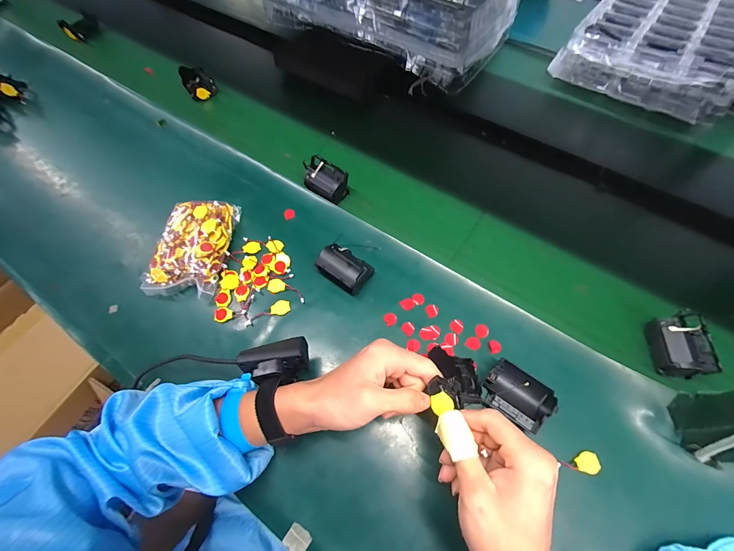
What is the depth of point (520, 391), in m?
0.336
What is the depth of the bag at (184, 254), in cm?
45.0
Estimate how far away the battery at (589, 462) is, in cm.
33.9
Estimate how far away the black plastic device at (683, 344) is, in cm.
38.3
